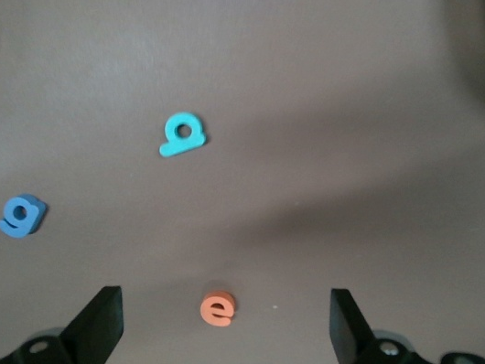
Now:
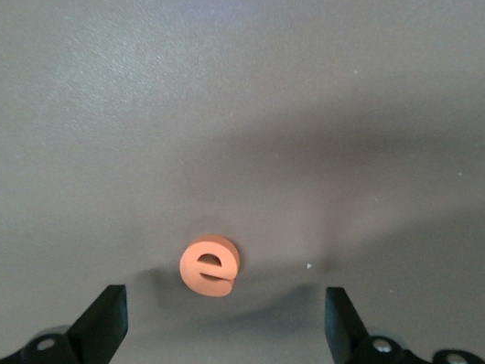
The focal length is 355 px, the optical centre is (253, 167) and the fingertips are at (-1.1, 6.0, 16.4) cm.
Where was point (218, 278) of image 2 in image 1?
[222, 316]
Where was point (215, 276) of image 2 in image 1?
[220, 315]
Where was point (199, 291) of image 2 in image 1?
[211, 323]
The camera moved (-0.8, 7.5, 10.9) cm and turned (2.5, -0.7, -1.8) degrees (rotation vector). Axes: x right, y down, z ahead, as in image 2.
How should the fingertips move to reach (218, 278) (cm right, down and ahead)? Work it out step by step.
Same point in image 1: (222, 316)
Lens distortion: small
Corrected for the turn = (222, 316) rotated by (-2.5, 0.7, 1.8) degrees = (221, 333)
Parallax in y = 333 - 278 = 55 px
Pixels from centre = 333 - 167 = 166 px
Depth = (focal length × move down - pixels from centre × move ahead) / parallax = (355 × 7.5 - 166 × 10.9) / 55 = (2662.5 - 1809.4) / 55 = 853.1 / 55 = 15.5 cm
Right of the camera = (x - centre x) × depth / focal length = (218 - 253) × 15.5 / 355 = -1.5 cm
Down from the camera = (y - centre y) × depth / focal length = (278 - 167) × 15.5 / 355 = 4.8 cm
Offset = (right, down, depth) - fingertips = (-1.5, 4.8, 15.5) - (-1.1, 6.0, 16.4) = (-0.4, -1.2, -0.9) cm
Is that point where the fingertips would close? maybe
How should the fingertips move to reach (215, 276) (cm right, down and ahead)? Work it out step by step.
Same point in image 1: (220, 315)
Lens distortion: small
Corrected for the turn = (220, 315) rotated by (-2.5, 0.7, 1.8) degrees = (219, 332)
Parallax in y = 332 - 276 = 56 px
Pixels from centre = 332 - 167 = 165 px
Depth = (focal length × move down - pixels from centre × move ahead) / parallax = (355 × 7.5 - 165 × 10.9) / 56 = (2662.5 - 1798.5) / 56 = 864 / 56 = 15.4 cm
Right of the camera = (x - centre x) × depth / focal length = (215 - 253) × 15.4 / 355 = -1.6 cm
Down from the camera = (y - centre y) × depth / focal length = (276 - 167) × 15.4 / 355 = 4.7 cm
Offset = (right, down, depth) - fingertips = (-1.6, 4.7, 15.4) - (-1.1, 6.0, 16.4) = (-0.5, -1.3, -1.0) cm
Is that point where the fingertips would close? maybe
